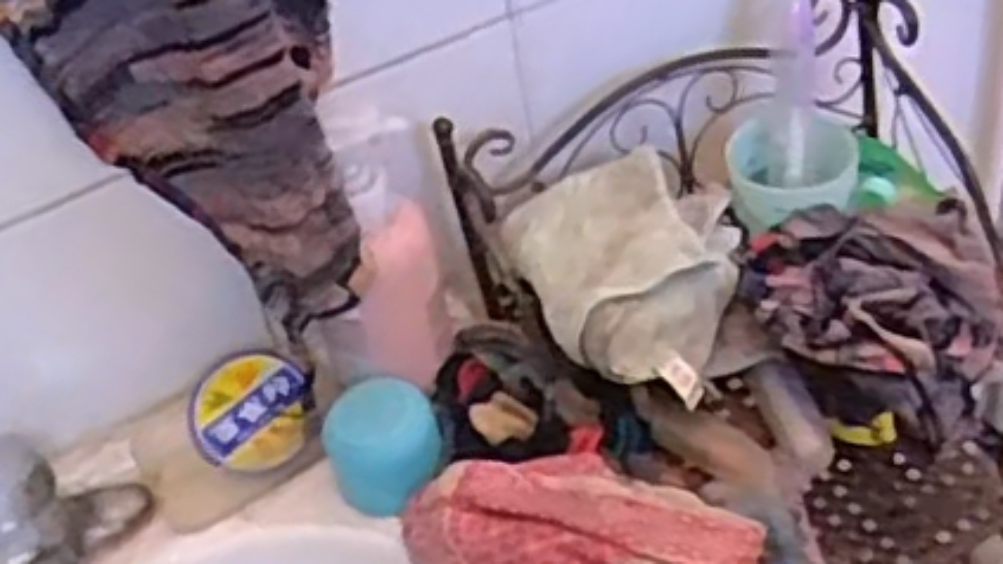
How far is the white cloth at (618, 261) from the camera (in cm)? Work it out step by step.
Edge pixels: (640, 146), (639, 386)
True size: about 14.6 cm
Size in pixels = sqrt((640 - 639)^2 + (386 - 146)^2) = 240 px
Focal length: about 1340 px
Distance = focal length * true size / size in pixels = 1340 * 14.6 / 240 = 81.5 cm
